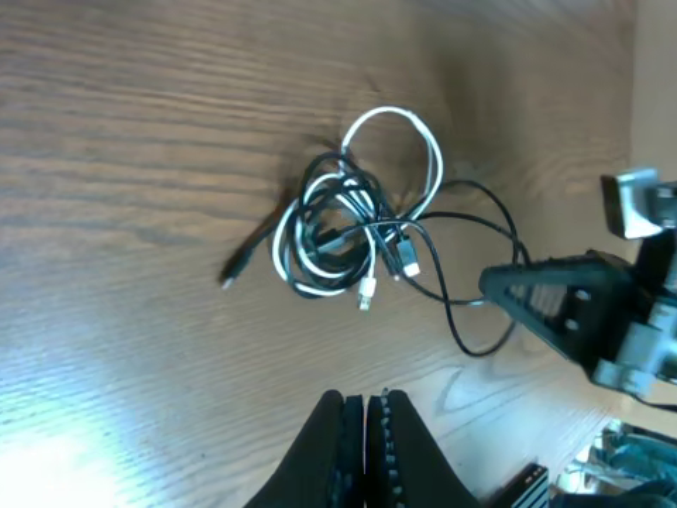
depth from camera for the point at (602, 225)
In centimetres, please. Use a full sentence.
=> The range from the camera to the point at (602, 225) is 74.0 cm.
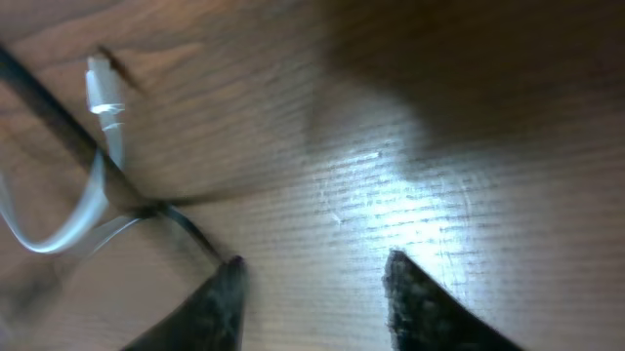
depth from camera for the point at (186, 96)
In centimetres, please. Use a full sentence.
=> The range from the camera to the point at (186, 96) is 13.1 cm.
